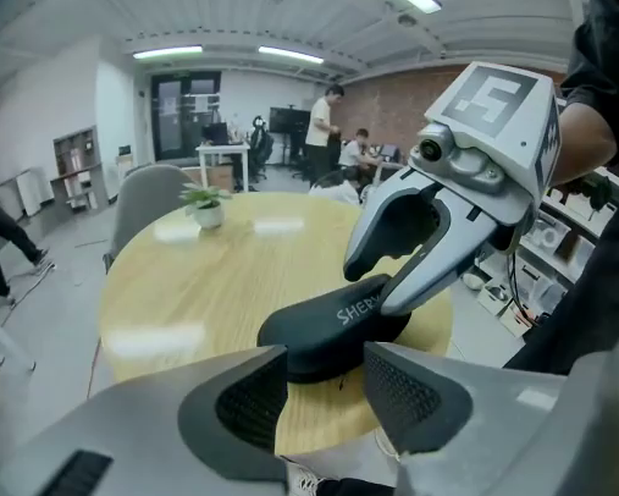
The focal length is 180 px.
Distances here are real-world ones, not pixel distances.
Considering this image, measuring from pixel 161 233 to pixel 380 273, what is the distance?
43.5 cm

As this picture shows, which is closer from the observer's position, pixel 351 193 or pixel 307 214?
pixel 307 214

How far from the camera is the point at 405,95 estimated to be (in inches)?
114.19

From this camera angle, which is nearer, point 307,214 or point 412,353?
point 412,353

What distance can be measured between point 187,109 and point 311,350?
5.827 meters

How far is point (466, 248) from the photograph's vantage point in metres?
0.090

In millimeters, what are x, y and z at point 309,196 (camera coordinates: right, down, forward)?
(-1, -174, 605)

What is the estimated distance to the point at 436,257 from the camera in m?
0.105

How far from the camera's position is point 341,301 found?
0.150m

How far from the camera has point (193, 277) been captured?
0.817 ft

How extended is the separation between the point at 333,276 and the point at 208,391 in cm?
23.2

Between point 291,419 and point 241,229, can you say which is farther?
point 241,229

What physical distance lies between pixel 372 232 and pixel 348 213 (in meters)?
0.367

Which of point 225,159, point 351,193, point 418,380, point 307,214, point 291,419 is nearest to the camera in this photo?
point 418,380

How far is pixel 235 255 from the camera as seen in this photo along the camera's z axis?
302 millimetres

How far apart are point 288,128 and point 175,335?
5.659 m

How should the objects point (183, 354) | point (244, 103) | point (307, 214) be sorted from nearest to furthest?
point (183, 354)
point (307, 214)
point (244, 103)

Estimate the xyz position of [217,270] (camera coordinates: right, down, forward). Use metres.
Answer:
(-0.139, 0.034, 0.267)

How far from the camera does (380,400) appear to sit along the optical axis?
84 millimetres

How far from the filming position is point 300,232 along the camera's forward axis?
384 millimetres

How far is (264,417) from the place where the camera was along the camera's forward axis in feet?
0.265

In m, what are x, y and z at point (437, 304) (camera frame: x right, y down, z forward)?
(0.188, 0.085, 0.228)

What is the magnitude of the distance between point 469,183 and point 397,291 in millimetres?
89
